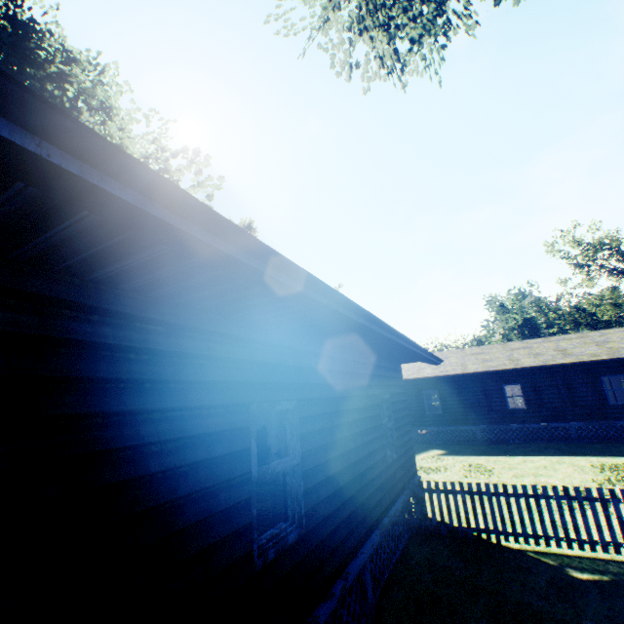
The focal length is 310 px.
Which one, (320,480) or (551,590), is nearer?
(320,480)

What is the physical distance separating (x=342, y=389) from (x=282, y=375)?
2.05m

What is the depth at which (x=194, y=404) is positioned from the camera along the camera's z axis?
2.83m

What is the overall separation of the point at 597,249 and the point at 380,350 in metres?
39.5

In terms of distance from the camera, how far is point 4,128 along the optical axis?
93 cm

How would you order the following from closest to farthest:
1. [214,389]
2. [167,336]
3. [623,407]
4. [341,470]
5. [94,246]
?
[94,246], [167,336], [214,389], [341,470], [623,407]

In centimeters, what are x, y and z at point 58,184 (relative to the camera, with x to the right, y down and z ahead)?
(-92, -46, 113)

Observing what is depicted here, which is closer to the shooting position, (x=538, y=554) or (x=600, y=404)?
(x=538, y=554)

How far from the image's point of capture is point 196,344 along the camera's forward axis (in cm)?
299

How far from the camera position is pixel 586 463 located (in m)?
13.4

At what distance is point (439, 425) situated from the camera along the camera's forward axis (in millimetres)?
21562

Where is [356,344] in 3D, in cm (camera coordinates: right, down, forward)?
(84, 62, 594)

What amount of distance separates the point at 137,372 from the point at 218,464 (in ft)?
3.93

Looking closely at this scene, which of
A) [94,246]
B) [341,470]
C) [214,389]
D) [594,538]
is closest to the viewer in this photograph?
[94,246]

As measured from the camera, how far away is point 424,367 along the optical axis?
77.6 ft

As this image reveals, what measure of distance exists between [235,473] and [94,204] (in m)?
2.76

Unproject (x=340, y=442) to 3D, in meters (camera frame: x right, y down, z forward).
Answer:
(0.49, 2.24, 5.36)

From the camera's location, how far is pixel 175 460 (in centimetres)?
256

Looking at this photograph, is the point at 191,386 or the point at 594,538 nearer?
the point at 191,386

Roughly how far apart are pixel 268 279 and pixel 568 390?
23344mm

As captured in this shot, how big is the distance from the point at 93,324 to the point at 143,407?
72 centimetres

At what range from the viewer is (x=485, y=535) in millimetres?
7691

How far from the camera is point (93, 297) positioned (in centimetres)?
224
